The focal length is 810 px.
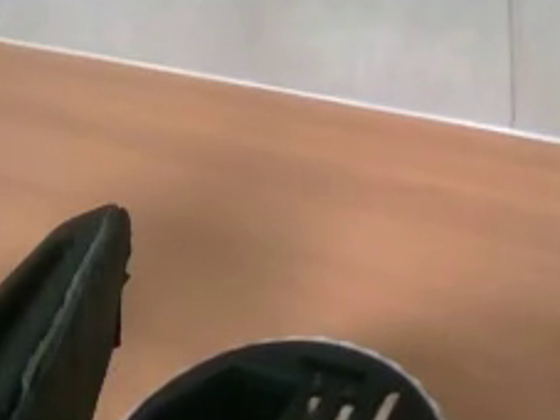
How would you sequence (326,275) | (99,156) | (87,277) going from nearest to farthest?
(87,277) < (326,275) < (99,156)

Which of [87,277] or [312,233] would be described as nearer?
[87,277]

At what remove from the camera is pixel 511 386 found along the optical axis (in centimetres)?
55.2

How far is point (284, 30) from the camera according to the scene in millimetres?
850

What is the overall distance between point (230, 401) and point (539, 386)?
0.284 m

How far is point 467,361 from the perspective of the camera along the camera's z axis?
0.579 meters

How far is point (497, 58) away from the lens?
28.53 inches

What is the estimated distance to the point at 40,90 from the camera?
3.441 feet

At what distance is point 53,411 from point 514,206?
0.645 meters

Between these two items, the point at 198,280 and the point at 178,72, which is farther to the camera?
the point at 178,72

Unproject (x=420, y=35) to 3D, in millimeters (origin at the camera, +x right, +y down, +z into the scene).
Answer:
(133, -163, 757)

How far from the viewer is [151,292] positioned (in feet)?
2.352

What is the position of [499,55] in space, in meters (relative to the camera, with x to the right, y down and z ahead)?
(0.199, -0.140, 0.721)

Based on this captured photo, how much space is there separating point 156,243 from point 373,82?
10.61 inches

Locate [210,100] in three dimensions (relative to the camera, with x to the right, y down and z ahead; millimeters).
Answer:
(-75, -124, 938)

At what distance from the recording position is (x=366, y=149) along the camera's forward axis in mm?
805

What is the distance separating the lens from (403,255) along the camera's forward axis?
2.232 ft

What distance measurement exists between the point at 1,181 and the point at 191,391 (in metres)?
0.630

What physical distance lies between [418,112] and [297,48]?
14.4cm

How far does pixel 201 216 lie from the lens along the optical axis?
2.581 feet

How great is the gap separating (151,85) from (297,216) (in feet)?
1.076

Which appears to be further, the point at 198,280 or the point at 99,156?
the point at 99,156

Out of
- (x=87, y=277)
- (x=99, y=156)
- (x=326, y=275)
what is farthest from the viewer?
(x=99, y=156)
